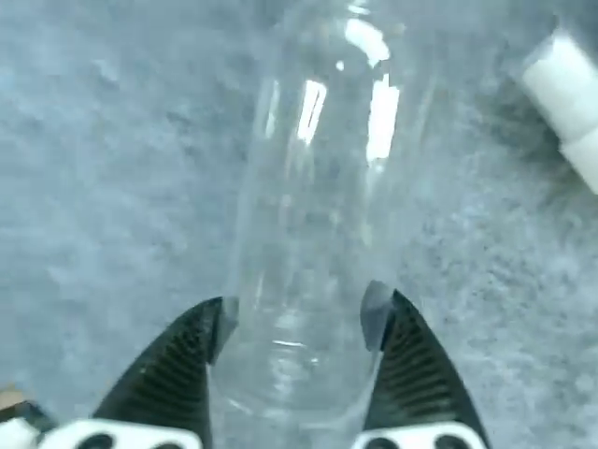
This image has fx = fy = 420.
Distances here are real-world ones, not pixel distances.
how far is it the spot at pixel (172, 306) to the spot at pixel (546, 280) 12.4 centimeters
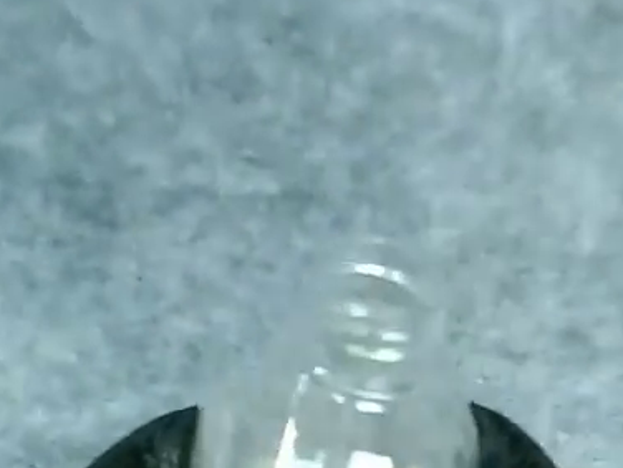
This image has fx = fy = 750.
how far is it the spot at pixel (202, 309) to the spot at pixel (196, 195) 2.0 centimeters
